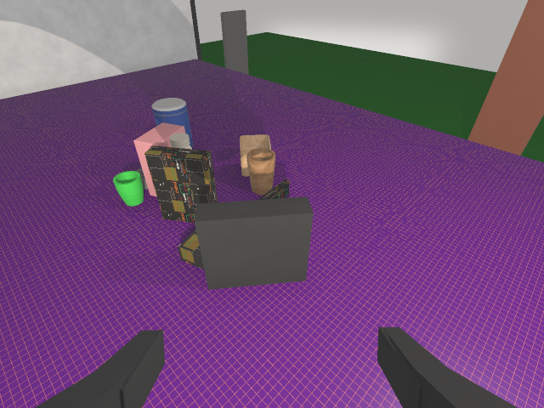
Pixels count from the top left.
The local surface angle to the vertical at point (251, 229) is 0°.
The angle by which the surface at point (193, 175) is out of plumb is 0°.
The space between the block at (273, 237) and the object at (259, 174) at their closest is 17.2cm.
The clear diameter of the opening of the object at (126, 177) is 3.6cm.
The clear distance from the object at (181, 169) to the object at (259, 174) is 8.6cm.
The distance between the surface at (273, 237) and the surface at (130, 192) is 30.9cm.
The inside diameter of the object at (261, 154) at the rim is 4.5cm.
